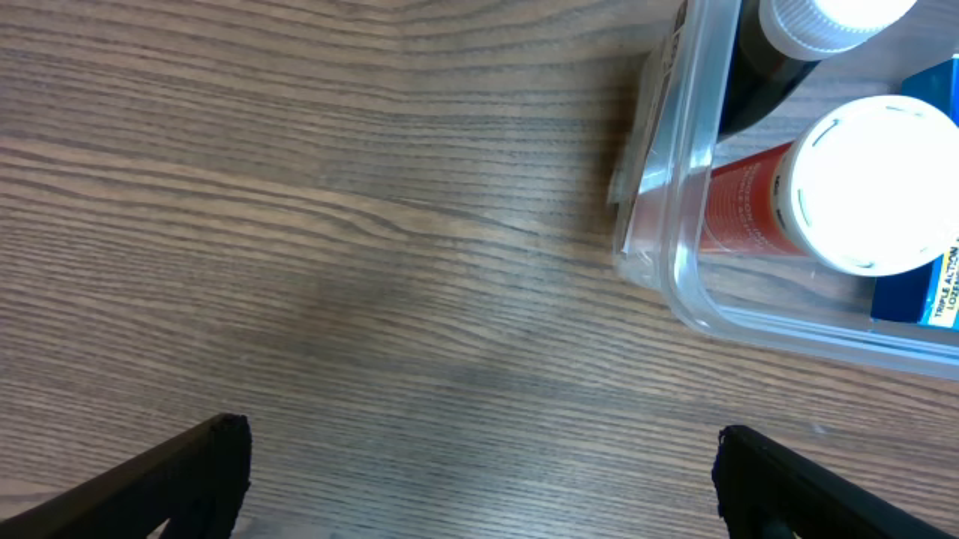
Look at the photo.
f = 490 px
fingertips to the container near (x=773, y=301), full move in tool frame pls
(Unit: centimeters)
right 14.0 centimeters; down 4.3 centimeters; forward 13.2 centimeters
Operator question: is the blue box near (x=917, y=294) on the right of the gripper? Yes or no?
yes
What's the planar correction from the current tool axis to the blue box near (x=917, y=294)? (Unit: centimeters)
right 18.2 centimeters; down 2.5 centimeters
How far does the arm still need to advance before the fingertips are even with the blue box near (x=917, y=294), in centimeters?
10.6 centimeters
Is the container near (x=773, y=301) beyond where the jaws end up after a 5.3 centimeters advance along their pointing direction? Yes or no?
yes
